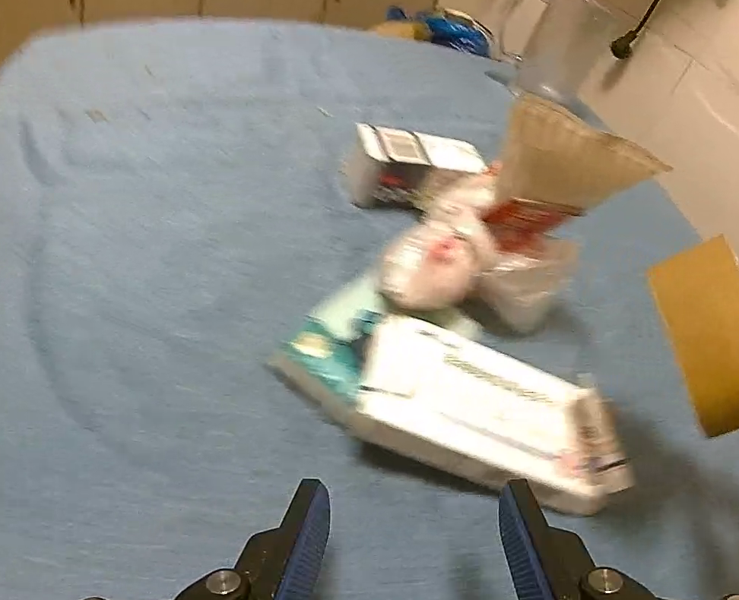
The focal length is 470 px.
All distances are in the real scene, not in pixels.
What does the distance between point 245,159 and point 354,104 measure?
4.97 inches

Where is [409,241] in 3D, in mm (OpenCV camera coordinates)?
(16, -24, 185)

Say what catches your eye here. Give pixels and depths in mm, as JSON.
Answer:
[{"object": "table", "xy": [77, 321], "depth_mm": 175}, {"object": "teal packet", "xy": [328, 344], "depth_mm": 181}, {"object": "brown paper bag", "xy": [564, 169], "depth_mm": 180}, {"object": "crumpled plastic bag", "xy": [442, 260], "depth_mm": 183}, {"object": "cup", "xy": [566, 45], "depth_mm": 437}, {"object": "long white box", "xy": [488, 412], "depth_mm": 163}]

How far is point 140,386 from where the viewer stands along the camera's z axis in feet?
0.541

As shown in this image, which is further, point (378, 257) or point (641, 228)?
point (641, 228)

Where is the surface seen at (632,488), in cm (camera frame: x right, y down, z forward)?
(12.8, 8.9, 18.7)

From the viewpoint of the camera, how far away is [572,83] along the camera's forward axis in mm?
473

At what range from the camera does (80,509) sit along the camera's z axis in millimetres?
128

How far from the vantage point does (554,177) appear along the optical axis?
18.3cm

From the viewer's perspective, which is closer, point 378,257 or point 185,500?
point 185,500

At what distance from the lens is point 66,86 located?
30.1cm

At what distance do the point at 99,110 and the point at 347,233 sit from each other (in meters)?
0.221

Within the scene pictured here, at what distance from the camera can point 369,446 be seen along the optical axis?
174mm

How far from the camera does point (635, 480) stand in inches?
7.54

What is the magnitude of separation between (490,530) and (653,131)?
695 mm

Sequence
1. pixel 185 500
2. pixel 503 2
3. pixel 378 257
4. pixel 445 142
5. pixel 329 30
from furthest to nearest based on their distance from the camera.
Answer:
pixel 503 2
pixel 329 30
pixel 445 142
pixel 378 257
pixel 185 500

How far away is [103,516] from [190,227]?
0.146 meters

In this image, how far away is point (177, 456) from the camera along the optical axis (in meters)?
0.152
